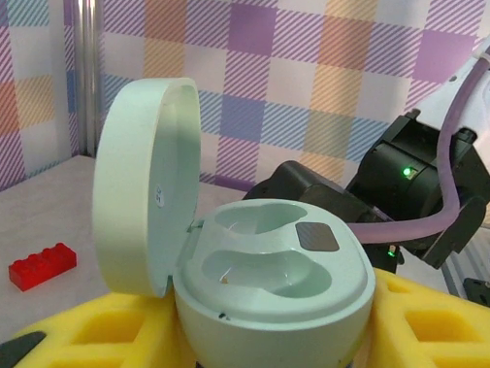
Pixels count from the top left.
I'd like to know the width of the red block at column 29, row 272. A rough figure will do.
0.03 m.

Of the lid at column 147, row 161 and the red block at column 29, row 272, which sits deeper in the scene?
The red block.

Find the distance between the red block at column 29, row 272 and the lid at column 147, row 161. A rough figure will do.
0.47 m.

